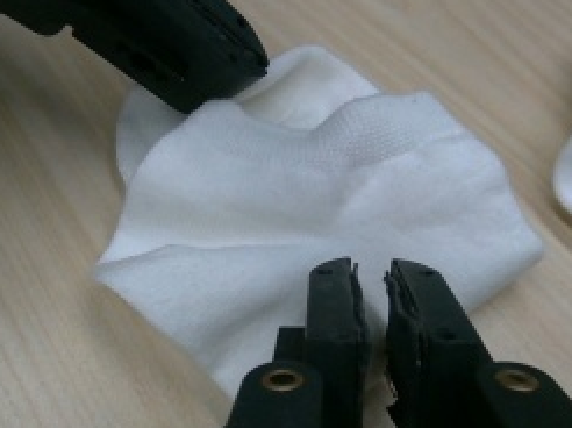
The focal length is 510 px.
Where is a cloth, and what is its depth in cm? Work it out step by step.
Location: (319, 170)
Endpoints: (95, 273), (474, 138)
Size in pixels = √((474 − 95)² + (273 − 138)²) = 402 px
Physical size ≈ 7.7 cm
Depth = focal length × physical size / size in pixels = 510 × 7.7 / 402 = 9.8 cm
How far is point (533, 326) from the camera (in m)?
0.126
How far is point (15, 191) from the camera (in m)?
0.127
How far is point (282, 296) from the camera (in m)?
0.092
